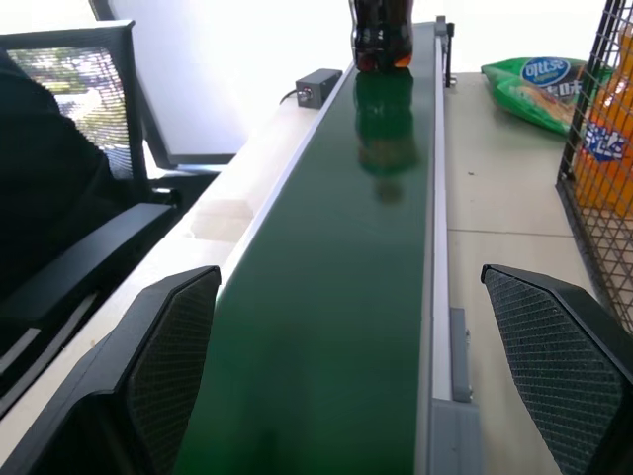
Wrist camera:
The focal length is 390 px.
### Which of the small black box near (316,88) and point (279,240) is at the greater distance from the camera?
the small black box near (316,88)

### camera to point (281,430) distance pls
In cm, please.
10.4 centimeters

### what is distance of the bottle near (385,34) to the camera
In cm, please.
36.9 centimeters

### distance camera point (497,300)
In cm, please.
9.9 centimeters

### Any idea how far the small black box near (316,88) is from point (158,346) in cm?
50.4 centimeters

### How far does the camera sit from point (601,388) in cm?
6.2 centimeters

